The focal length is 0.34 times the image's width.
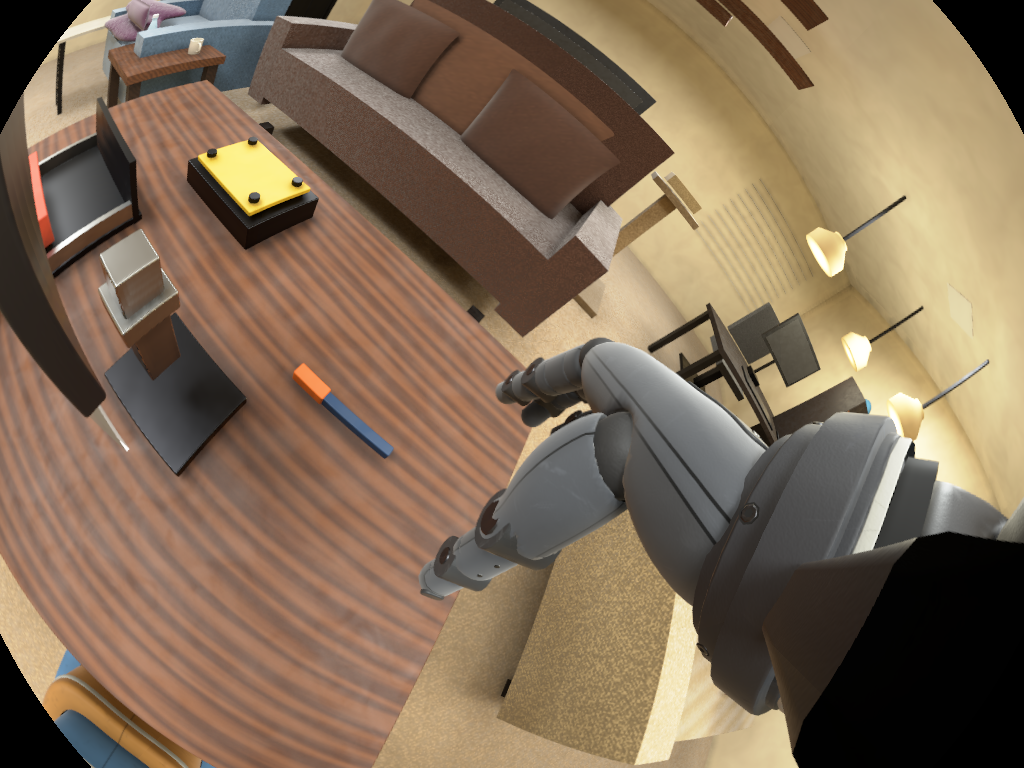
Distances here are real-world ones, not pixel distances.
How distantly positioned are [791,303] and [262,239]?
6.04m

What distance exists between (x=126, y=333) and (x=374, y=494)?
0.925 feet

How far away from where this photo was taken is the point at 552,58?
4.122 feet

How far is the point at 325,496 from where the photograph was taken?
0.979ft

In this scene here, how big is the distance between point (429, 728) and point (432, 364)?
123.4cm

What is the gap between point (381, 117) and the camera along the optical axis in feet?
3.35

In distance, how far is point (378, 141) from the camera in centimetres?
109.8

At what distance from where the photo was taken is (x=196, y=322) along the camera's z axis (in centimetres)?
26.3

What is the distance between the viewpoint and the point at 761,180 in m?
3.16

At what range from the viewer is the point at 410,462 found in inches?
14.89

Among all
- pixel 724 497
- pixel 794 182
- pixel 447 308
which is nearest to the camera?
pixel 724 497

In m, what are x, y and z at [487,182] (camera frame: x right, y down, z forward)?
(-0.101, -0.833, 1.250)

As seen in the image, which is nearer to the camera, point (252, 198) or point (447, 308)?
point (252, 198)

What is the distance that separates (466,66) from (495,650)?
2.48 m

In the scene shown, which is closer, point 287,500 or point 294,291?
point 287,500

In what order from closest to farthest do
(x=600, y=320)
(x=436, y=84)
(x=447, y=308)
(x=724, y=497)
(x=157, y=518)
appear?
(x=724, y=497)
(x=157, y=518)
(x=447, y=308)
(x=436, y=84)
(x=600, y=320)

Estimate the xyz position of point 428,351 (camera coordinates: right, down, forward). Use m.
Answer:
(-0.116, -0.045, 0.466)

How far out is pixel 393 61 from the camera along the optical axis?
1.06 meters

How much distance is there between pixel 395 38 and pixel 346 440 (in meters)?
1.86

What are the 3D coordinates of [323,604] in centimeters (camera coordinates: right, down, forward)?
(-17.9, 21.0, 24.5)

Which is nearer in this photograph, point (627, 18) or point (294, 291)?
point (294, 291)

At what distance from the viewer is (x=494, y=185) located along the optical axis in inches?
50.25

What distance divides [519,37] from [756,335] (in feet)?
12.09
